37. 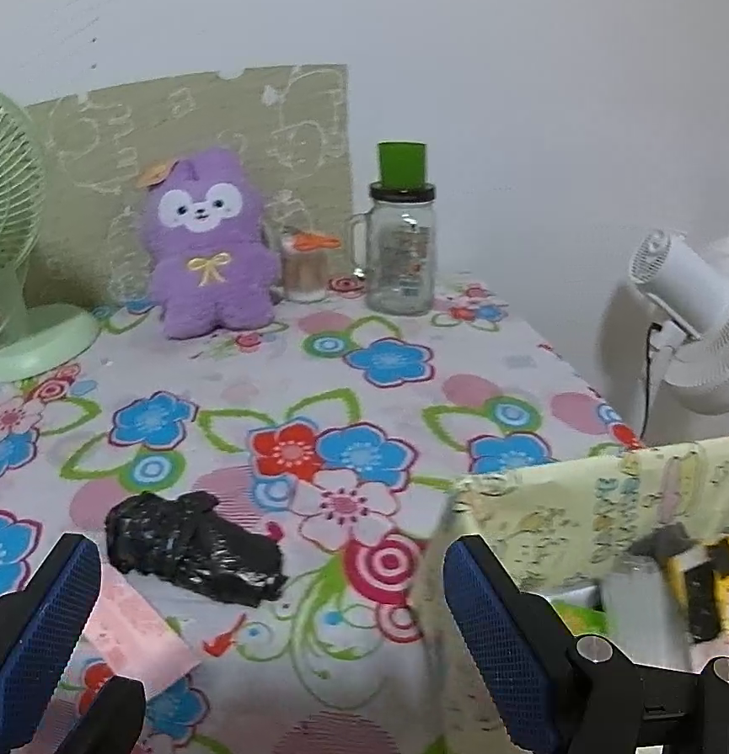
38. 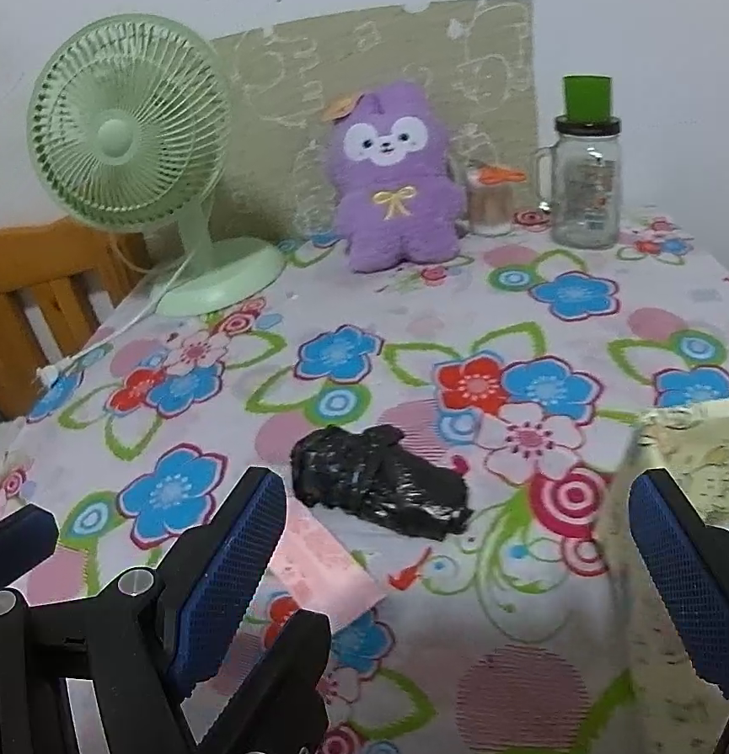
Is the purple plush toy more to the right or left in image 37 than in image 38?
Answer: left
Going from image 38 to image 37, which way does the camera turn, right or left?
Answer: right
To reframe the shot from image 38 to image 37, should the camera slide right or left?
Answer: right
